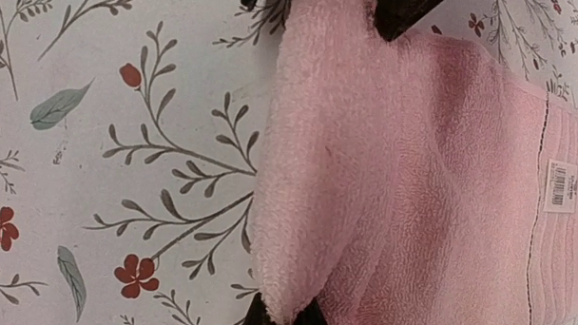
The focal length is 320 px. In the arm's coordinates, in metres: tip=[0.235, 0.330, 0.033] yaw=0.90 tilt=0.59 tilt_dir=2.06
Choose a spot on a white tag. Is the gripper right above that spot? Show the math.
White tag: pixel (561, 182)
Going straight down, the gripper lands at: (285, 304)
Error right in the image: about 0.185 m
Error up in the image: about 0.026 m
Image right, in the arm's axes = (cos(yaw), sin(yaw)) = (cos(0.90), sin(0.90)) = (0.622, 0.783)
Image up, in the arm's axes = (-sin(yaw), cos(yaw)) = (-0.783, 0.622)
Move = error right * image right + error up * image up = 0.185 * (0.622, 0.783) + 0.026 * (-0.783, 0.622) = (0.095, 0.161) m
Goal = tip + move = (0.235, 0.330) + (0.095, 0.161) = (0.330, 0.491) m
Distance to move = sqrt(0.095^2 + 0.161^2) = 0.187 m
Lined up (within 0.02 m)? 0.187 >= 0.02, so no
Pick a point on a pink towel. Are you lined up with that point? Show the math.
Pink towel: pixel (400, 216)
Going straight down, the gripper lands at: (285, 304)
Error right in the image: about 0.050 m
Error up in the image: about 0.023 m
Image right, in the arm's axes = (cos(yaw), sin(yaw)) = (cos(0.90), sin(0.90)) = (0.622, 0.783)
Image up, in the arm's axes = (-sin(yaw), cos(yaw)) = (-0.783, 0.622)
Move = error right * image right + error up * image up = 0.050 * (0.622, 0.783) + 0.023 * (-0.783, 0.622) = (0.013, 0.053) m
Goal = tip + move = (0.235, 0.330) + (0.013, 0.053) = (0.248, 0.383) m
Distance to move = sqrt(0.013^2 + 0.053^2) = 0.055 m
Lined up (within 0.02 m)? 0.055 >= 0.02, so no
